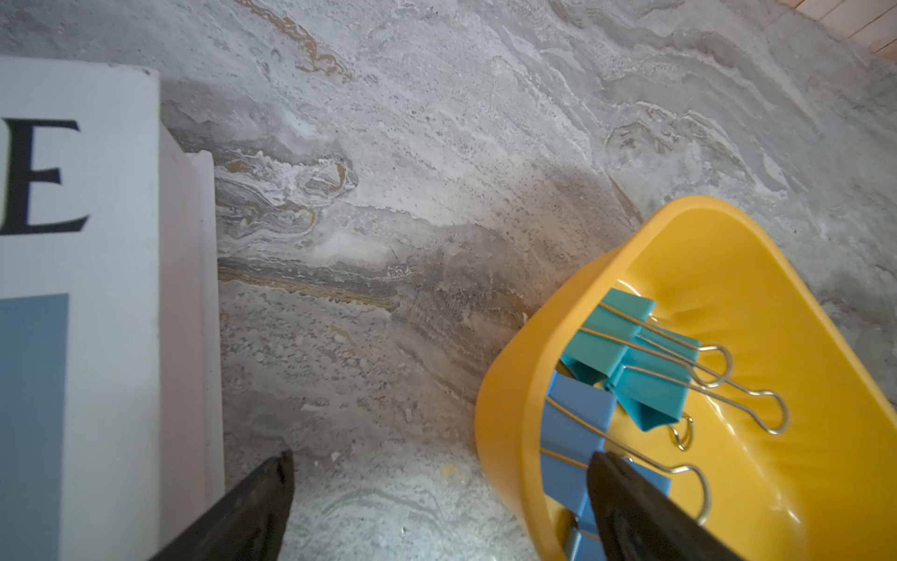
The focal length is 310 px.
To face the shallow mustard-yellow plastic tray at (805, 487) head-on, the hand should translate 203 millimetres right and 87 millimetres down.
The estimated depth of the shallow mustard-yellow plastic tray from the camera is 175 millimetres.
